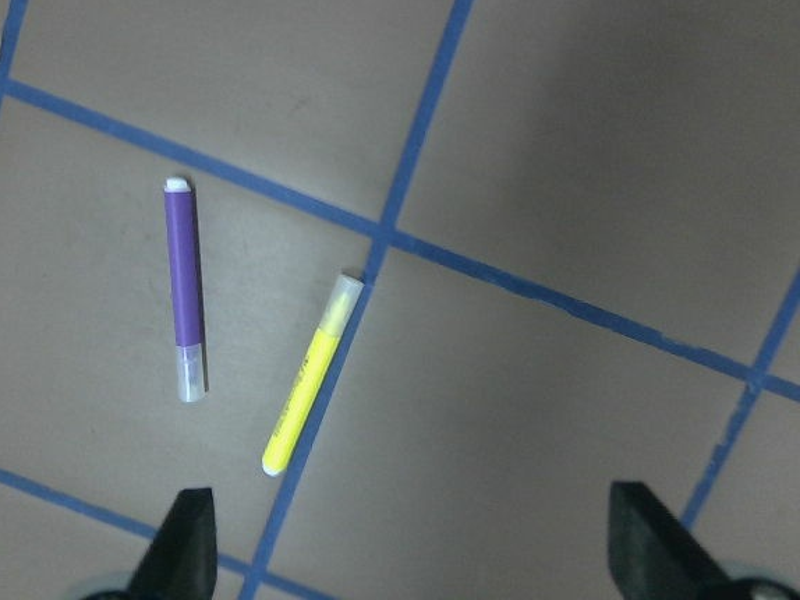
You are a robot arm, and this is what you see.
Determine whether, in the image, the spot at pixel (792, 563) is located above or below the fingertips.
Below.
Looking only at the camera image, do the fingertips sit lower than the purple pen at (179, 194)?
Yes.
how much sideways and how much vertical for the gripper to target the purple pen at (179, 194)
11.8 centimeters left and 7.5 centimeters up.
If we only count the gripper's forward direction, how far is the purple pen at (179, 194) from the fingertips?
22.3 centimeters.
